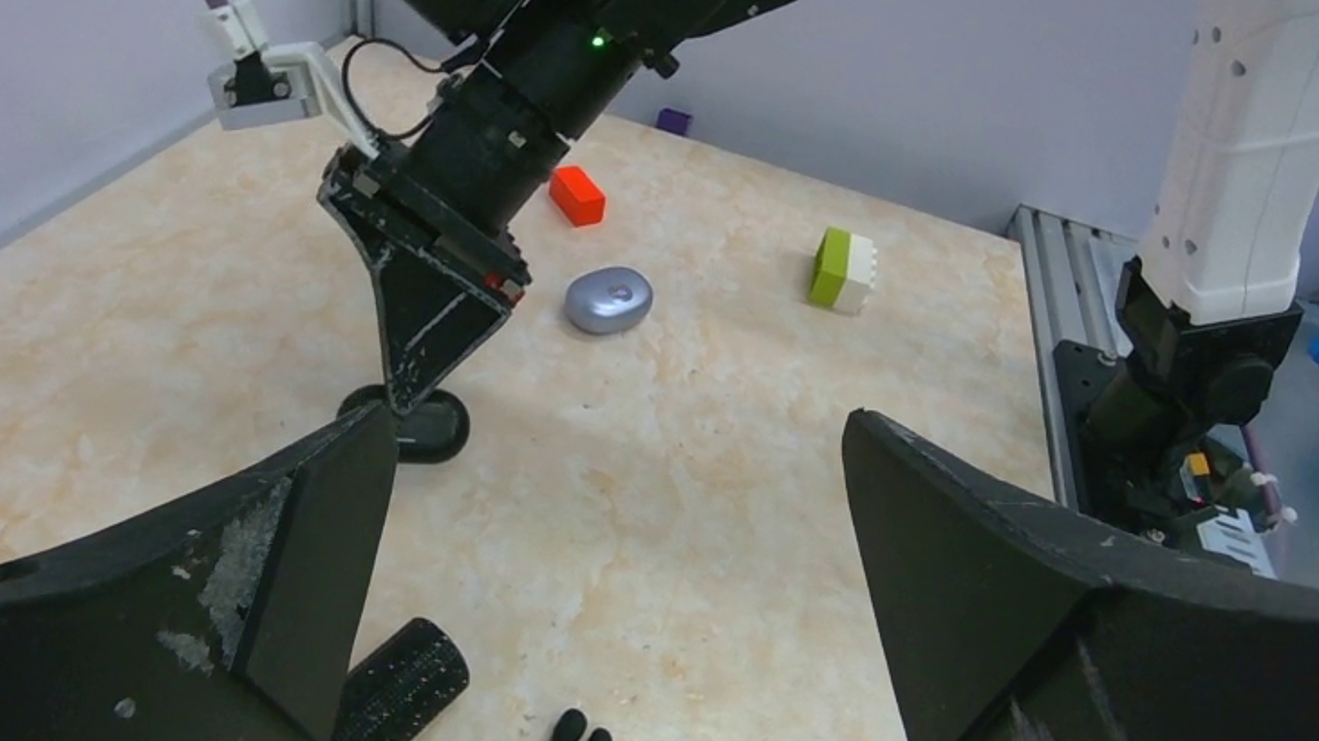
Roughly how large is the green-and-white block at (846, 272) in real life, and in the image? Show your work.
True size ≈ 4.8 cm
Endpoints: (815, 262), (875, 282)
Size in the image = √((875 - 815)² + (282 - 262)²) = 63 px
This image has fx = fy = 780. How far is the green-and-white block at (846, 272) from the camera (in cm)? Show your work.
Distance = focal length · true size / size in the image = 780 · 4.8 / 63 = 59.4 cm
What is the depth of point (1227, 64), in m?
0.348
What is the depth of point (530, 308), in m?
0.555
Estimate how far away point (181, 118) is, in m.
0.672
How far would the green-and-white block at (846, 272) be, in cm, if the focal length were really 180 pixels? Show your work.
Distance = focal length · true size / size in the image = 180 · 4.8 / 63 = 13.7 cm
